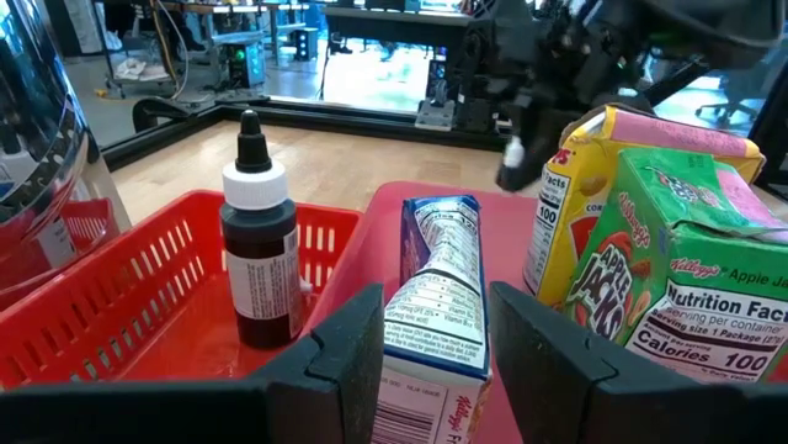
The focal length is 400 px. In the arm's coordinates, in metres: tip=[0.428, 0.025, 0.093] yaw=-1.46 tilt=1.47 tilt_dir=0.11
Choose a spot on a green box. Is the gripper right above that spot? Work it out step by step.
Green box: at (680, 289)
Spot straight below the gripper: (424, 364)
Error right in the image ≈ 0.064 m
Error up in the image ≈ -0.003 m
Image right, in the arm's axes = (cos(yaw), sin(yaw)) = (cos(-1.46), sin(-1.46)) = (0.111, -0.994)
Image up, in the arm's axes = (-sin(yaw), cos(yaw)) = (0.994, 0.111)
Move = error right × image right + error up × image up = 0.064 × (0.111, -0.994) + (-0.003) × (0.994, 0.111) = (0.004, -0.064) m
Goal = tip + move = (0.428, 0.025) + (0.004, -0.064) = (0.432, -0.039) m
Length of the move = √(0.004² + (-0.064)²) = 0.064 m
Lined up (within 0.02 m)? 0.064 ≥ 0.02, so no
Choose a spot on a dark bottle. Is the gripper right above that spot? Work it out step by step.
Dark bottle: at (259, 209)
Spot straight below the gripper: (424, 364)
Error right in the image ≈ -0.071 m
Error up in the image ≈ 0.070 m
Image right, in the arm's axes = (cos(yaw), sin(yaw)) = (cos(-1.46), sin(-1.46)) = (0.111, -0.994)
Image up, in the arm's axes = (-sin(yaw), cos(yaw)) = (0.994, 0.111)
Move = error right × image right + error up × image up = -0.071 × (0.111, -0.994) + 0.070 × (0.994, 0.111) = (0.062, 0.078) m
Goal = tip + move = (0.428, 0.025) + (0.062, 0.078) = (0.490, 0.103) m
Length of the move = √(0.062² + 0.078²) = 0.100 m
Lined up (within 0.02 m)? 0.100 ≥ 0.02, so no
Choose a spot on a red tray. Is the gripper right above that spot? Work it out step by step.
Red tray: at (371, 264)
Spot straight below the gripper: (424, 364)
Error right in the image ≈ -0.021 m
Error up in the image ≈ 0.100 m
Image right, in the arm's axes = (cos(yaw), sin(yaw)) = (cos(-1.46), sin(-1.46)) = (0.111, -0.994)
Image up, in the arm's axes = (-sin(yaw), cos(yaw)) = (0.994, 0.111)
Move = error right × image right + error up × image up = -0.021 × (0.111, -0.994) + 0.100 × (0.994, 0.111) = (0.097, 0.032) m
Goal = tip + move = (0.428, 0.025) + (0.097, 0.032) = (0.525, 0.057) m
Length of the move = √(0.097² + 0.032²) = 0.102 m
Lined up (within 0.02 m)? 0.102 ≥ 0.02, so no
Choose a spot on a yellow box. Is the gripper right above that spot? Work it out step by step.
Yellow box: at (613, 127)
Spot straight below the gripper: (424, 364)
Error right in the image ≈ 0.078 m
Error up in the image ≈ 0.078 m
Image right, in the arm's axes = (cos(yaw), sin(yaw)) = (cos(-1.46), sin(-1.46)) = (0.111, -0.994)
Image up, in the arm's axes = (-sin(yaw), cos(yaw)) = (0.994, 0.111)
Move = error right × image right + error up × image up = 0.078 × (0.111, -0.994) + 0.078 × (0.994, 0.111) = (0.086, -0.069) m
Goal = tip + move = (0.428, 0.025) + (0.086, -0.069) = (0.514, -0.044) m
Length of the move = √(0.086² + (-0.069)²) = 0.110 m
Lined up (within 0.02 m)? 0.110 ≥ 0.02, so no
